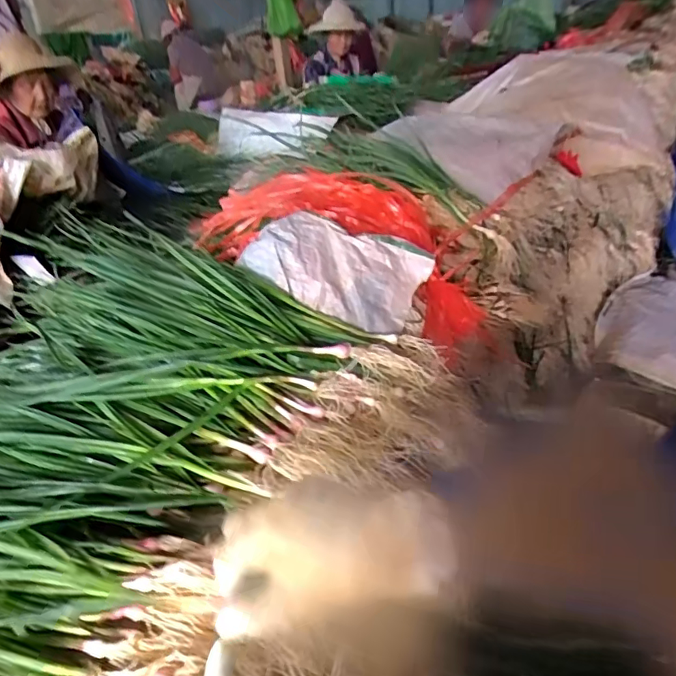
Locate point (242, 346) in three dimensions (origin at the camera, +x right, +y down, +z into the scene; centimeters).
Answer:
(-10.9, 0.9, 58.5)

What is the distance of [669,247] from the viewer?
1880 millimetres

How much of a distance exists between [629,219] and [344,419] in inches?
57.66

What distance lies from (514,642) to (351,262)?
0.54 meters

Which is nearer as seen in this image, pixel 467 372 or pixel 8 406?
pixel 8 406

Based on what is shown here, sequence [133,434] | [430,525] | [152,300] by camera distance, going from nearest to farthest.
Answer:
1. [430,525]
2. [133,434]
3. [152,300]

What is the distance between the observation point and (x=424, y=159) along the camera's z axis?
97.0 cm

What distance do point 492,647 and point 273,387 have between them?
1.493 feet

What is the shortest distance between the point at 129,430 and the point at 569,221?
98.5 cm

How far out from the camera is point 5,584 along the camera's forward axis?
0.44 metres

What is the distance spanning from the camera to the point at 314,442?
504 mm

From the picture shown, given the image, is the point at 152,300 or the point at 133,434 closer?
the point at 133,434

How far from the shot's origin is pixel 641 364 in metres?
1.34

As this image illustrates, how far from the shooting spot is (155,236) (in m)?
0.66

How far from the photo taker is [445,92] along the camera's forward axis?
2.38 meters

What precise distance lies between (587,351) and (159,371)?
120.1 cm

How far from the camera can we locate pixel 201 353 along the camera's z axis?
570 mm

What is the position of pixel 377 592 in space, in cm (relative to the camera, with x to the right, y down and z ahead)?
(2.5, 16.2, 32.6)

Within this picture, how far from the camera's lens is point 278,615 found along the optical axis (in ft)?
1.07

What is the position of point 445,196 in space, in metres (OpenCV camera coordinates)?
(0.186, -0.245, 0.883)

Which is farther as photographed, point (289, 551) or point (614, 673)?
point (614, 673)

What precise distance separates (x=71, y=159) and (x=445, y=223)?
76.7 cm

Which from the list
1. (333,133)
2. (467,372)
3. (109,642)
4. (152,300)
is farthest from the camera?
(333,133)
